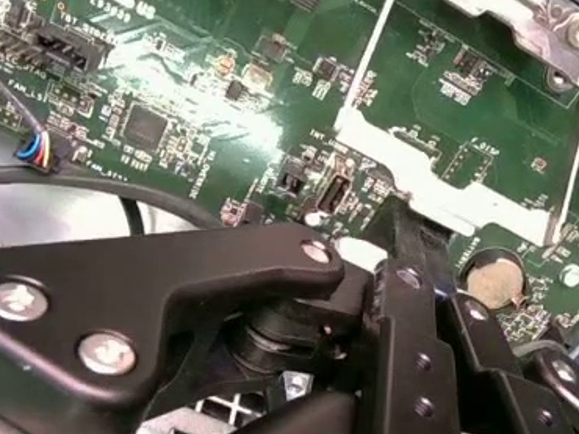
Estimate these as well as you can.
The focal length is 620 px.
distance from camera to the cpu cover at pixel (448, 173): 19.3 centimeters.
the point at (398, 155) to the cpu cover at pixel (448, 173) straight line: 1.8 centimeters.
farther from viewpoint the point at (518, 274) vs the point at (451, 326): The point at (518, 274).
